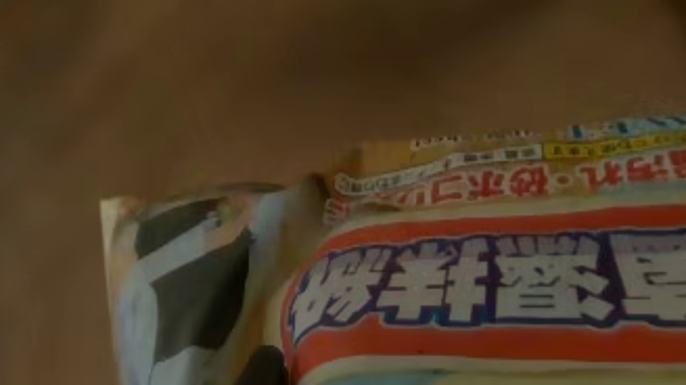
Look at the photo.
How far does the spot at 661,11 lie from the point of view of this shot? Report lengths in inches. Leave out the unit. 10.7
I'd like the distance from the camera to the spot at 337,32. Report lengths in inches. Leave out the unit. 12.2
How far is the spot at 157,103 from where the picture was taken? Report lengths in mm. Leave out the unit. 333
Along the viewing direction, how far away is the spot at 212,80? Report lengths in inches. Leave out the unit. 12.8
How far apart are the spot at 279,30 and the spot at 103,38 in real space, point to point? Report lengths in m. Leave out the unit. 0.100
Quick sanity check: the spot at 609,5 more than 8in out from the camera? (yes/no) yes
